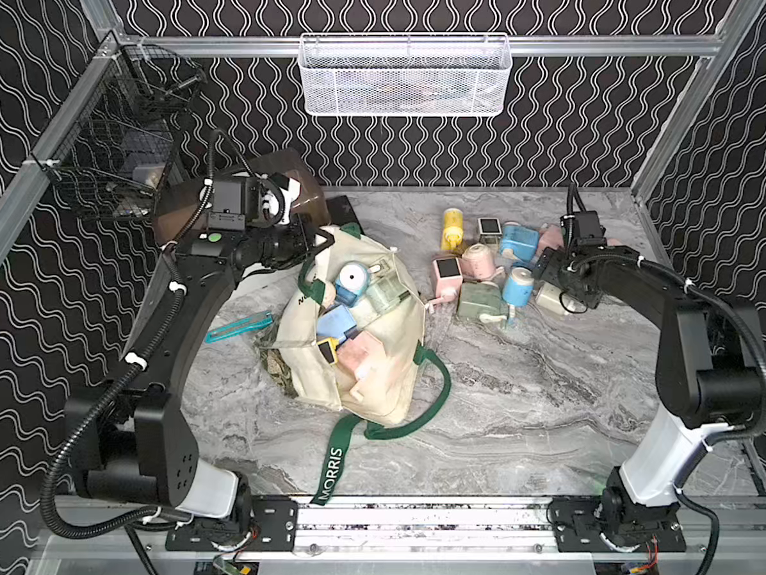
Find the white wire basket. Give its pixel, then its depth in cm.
(474, 80), 88.3 cm
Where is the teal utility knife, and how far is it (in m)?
(266, 318), 0.981 m
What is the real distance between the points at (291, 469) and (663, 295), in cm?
64.2
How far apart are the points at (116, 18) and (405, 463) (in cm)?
98.0
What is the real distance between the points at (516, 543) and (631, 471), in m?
0.23
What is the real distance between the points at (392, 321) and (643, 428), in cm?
49.9
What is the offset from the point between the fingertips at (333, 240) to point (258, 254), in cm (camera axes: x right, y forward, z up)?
-9.2, -13.3, -2.1
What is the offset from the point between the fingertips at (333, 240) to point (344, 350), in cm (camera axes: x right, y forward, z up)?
1.1, 8.4, -20.8
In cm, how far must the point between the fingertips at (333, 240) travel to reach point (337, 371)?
25.9
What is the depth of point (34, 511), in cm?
74.0
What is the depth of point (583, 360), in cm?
94.3
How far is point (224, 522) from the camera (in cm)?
64.3
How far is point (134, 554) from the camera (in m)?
0.70
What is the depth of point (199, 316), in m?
0.60
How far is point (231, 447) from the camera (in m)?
0.84
